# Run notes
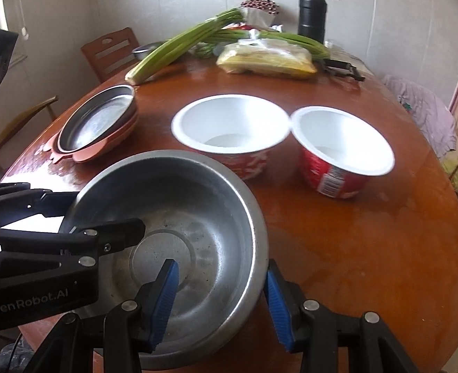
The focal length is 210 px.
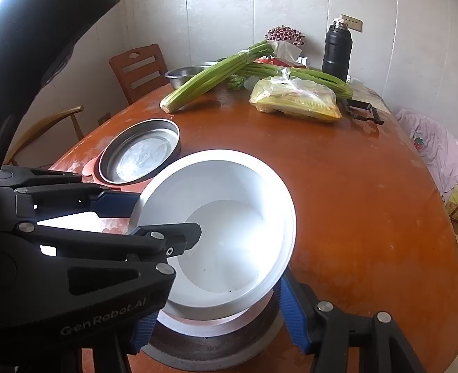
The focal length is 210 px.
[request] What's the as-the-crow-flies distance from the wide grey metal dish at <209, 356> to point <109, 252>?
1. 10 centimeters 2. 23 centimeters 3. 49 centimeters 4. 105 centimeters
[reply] 1
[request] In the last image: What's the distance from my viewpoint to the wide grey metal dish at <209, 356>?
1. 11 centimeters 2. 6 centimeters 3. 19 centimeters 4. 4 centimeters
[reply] 1
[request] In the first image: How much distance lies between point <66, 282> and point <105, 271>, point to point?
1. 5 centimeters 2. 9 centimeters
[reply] 2
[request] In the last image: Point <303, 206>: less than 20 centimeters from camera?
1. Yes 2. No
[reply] 2
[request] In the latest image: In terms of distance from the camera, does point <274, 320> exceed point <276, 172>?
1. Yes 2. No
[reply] 2
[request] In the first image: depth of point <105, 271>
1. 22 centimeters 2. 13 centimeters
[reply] 2
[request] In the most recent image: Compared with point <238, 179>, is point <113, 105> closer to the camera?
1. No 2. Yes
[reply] 1
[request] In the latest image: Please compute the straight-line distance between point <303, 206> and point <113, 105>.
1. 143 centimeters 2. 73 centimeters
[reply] 1
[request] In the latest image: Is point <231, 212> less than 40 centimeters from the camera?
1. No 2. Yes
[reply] 2
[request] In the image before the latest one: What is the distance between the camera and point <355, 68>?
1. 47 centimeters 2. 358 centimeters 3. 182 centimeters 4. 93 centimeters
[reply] 1
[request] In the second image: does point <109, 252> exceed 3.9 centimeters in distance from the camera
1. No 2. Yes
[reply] 2
